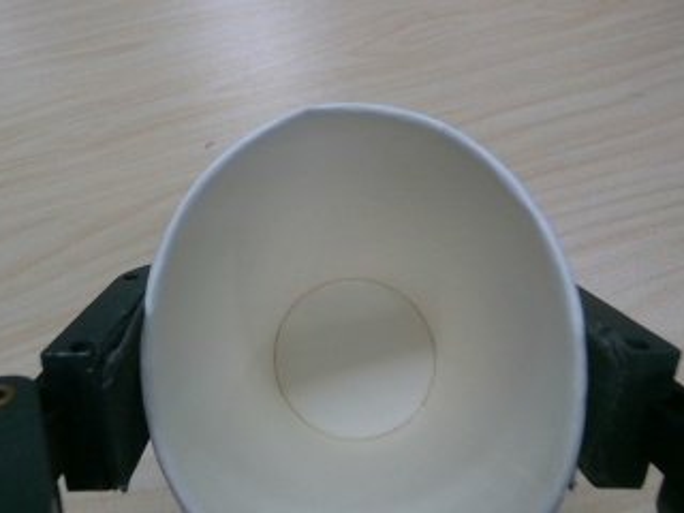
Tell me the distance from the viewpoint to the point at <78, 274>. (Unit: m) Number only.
0.189

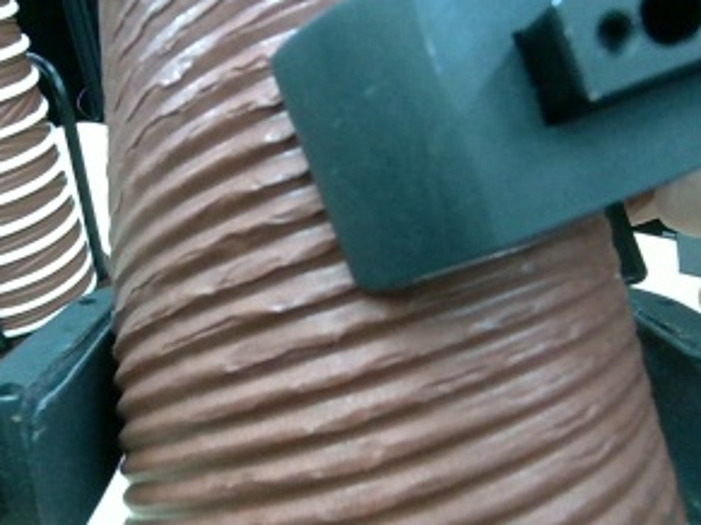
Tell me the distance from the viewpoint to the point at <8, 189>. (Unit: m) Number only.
0.219

